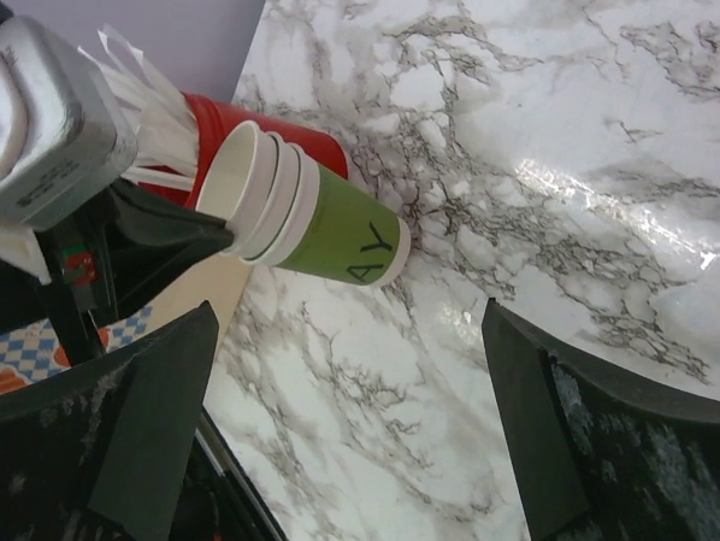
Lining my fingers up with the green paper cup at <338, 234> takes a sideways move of 1.3 cm left.
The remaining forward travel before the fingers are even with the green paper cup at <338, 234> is 13.6 cm.
